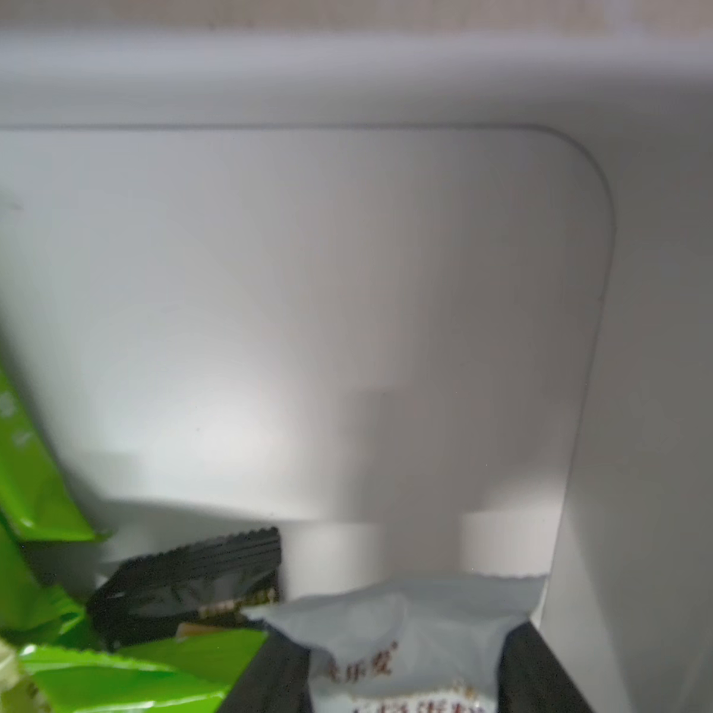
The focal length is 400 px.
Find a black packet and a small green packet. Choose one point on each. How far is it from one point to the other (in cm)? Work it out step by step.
Black packet: pixel (197, 583), depth ≈ 10.7 cm
Small green packet: pixel (87, 681), depth ≈ 9.0 cm
Difference across the image ≈ 2.0 cm
Depth difference = 10.7 − 9.0 = 1.7 cm
Total distance = √(difference across the image² + depth difference²) = √(2.0² + 1.7²) = 2.6 cm
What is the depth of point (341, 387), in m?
0.094
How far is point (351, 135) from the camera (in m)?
0.076
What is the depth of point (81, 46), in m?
0.068
